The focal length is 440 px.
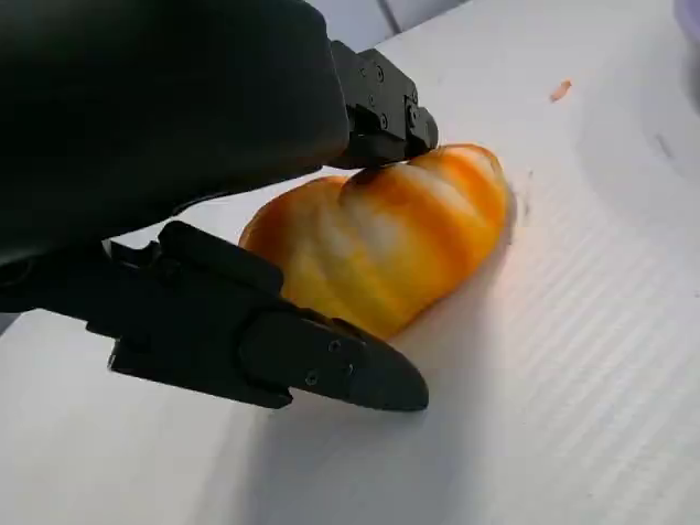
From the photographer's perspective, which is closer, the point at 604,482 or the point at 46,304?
the point at 46,304

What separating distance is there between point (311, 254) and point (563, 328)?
7.7 cm

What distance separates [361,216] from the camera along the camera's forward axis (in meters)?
0.135

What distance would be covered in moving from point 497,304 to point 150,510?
15.1 centimetres

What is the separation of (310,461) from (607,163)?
0.494ft

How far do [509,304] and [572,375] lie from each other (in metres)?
0.032

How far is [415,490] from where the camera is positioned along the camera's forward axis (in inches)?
4.46

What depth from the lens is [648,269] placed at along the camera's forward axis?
0.122 metres

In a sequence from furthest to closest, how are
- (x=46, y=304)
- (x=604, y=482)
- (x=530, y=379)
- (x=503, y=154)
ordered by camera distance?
(x=503, y=154), (x=530, y=379), (x=604, y=482), (x=46, y=304)

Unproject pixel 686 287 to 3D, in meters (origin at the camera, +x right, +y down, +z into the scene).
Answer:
(0.089, 0.007, 0.113)

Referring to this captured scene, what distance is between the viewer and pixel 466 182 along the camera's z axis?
0.145 m

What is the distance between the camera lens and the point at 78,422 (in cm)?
24.6

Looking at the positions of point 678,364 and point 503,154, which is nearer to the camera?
point 678,364

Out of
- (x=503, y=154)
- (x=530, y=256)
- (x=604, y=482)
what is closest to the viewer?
(x=604, y=482)

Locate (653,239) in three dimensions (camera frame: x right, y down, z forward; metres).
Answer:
(0.091, -0.007, 0.128)

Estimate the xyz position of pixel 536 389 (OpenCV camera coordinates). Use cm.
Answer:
(5.0, 3.4, 11.5)

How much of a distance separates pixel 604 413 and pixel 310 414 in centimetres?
9.3

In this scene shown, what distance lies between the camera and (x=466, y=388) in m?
0.127

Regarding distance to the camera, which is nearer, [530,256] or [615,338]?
[615,338]

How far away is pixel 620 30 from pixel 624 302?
0.567 ft

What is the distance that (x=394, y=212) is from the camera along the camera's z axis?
135 millimetres

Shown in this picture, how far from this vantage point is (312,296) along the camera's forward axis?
133 millimetres

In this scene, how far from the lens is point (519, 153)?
0.194 m
